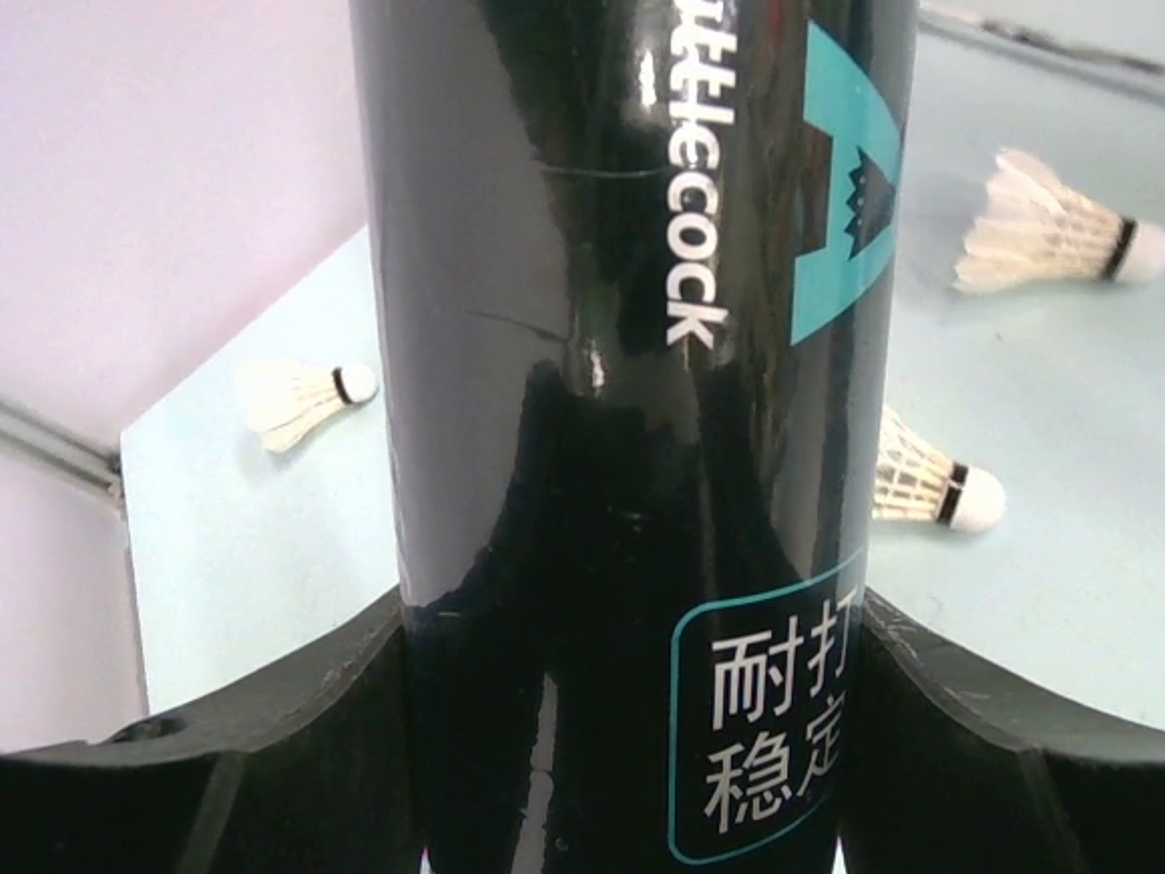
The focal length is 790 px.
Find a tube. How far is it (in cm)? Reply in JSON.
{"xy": [635, 195], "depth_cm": 7.0}
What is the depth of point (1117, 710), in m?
0.281
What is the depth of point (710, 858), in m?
0.092
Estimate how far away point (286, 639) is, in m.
0.472
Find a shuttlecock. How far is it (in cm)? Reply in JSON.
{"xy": [1037, 230], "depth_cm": 33.9}
